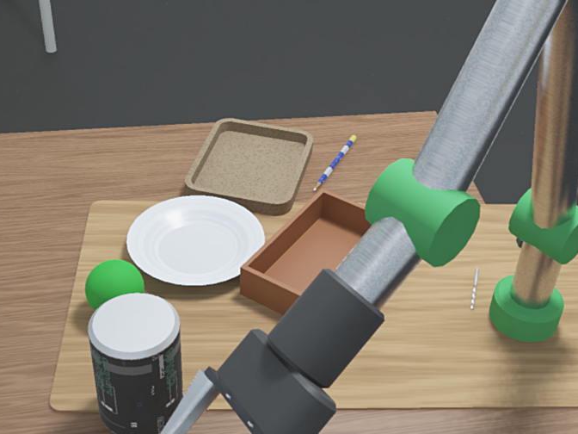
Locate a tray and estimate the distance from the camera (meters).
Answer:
(251, 165), 1.081 meters

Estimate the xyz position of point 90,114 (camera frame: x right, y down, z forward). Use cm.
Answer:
(-49.8, -25.6, 223.9)

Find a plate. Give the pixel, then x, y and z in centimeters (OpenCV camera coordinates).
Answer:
(194, 239), at (-10.3, 2.5, 96.8)

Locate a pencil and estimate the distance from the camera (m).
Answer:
(335, 162), 1.093 m

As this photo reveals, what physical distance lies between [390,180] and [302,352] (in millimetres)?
128

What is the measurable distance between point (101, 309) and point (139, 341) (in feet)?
0.16

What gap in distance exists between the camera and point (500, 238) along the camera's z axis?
1.00 meters

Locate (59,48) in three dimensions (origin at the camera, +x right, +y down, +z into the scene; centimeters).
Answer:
(-64.0, -47.0, 248.9)

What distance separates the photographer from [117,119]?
2.23 meters

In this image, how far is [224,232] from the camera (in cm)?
98.0

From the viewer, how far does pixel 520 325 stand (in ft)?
2.83

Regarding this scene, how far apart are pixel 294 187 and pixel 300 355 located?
47.1 centimetres

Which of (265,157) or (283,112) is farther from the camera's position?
(283,112)

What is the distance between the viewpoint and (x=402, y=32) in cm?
266.6

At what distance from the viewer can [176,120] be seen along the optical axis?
2.24m

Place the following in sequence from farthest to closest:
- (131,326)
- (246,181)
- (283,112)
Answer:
(283,112)
(246,181)
(131,326)

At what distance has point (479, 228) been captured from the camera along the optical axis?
101.2cm

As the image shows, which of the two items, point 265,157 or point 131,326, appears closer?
point 131,326

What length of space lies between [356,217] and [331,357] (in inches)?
16.54

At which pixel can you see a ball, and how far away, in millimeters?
(112, 282), 843 millimeters

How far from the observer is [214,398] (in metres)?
0.64
